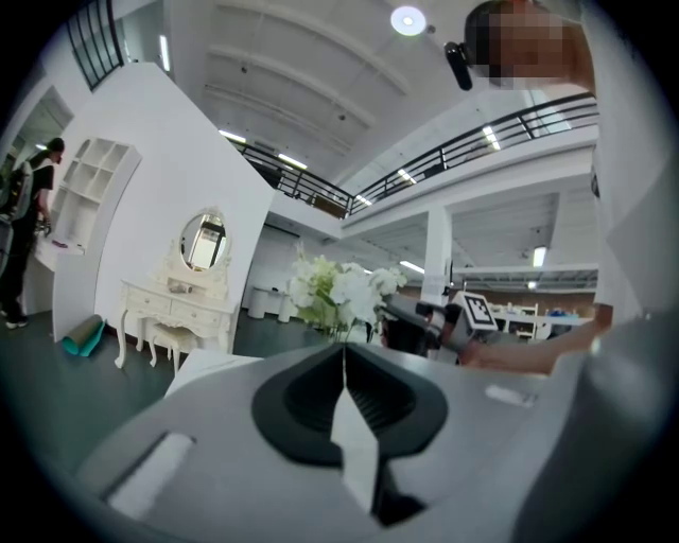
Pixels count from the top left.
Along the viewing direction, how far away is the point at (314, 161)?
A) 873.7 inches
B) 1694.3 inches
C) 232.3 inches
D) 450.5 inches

C) 232.3 inches

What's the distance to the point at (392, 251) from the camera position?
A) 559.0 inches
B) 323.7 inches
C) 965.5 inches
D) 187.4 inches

D) 187.4 inches

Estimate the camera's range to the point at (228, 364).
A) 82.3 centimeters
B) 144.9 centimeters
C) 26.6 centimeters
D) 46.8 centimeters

D) 46.8 centimeters

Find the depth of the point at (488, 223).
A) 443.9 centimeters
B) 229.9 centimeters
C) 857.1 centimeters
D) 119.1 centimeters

B) 229.9 centimeters

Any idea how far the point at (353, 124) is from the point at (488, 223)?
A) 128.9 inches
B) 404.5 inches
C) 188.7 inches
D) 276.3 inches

C) 188.7 inches

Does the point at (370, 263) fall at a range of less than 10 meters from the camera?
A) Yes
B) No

A) Yes

